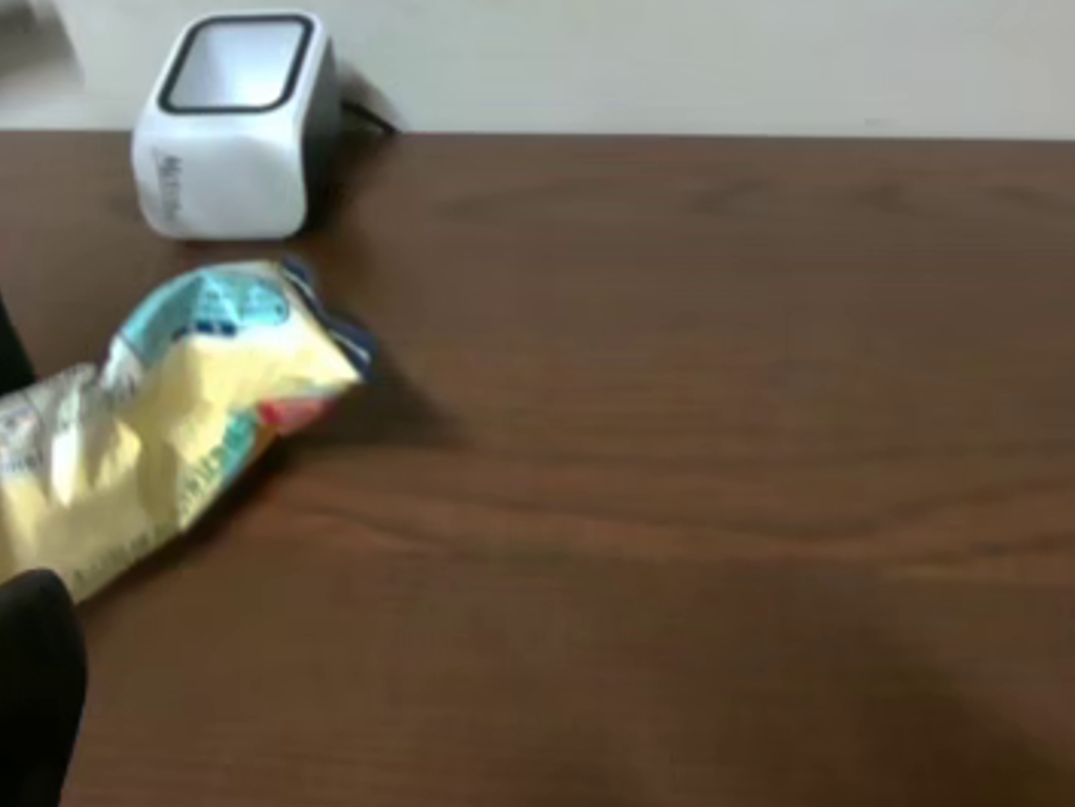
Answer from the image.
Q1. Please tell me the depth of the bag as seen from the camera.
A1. 0.293 meters

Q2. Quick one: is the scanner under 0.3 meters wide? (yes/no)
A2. Yes

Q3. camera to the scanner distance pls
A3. 0.485 meters

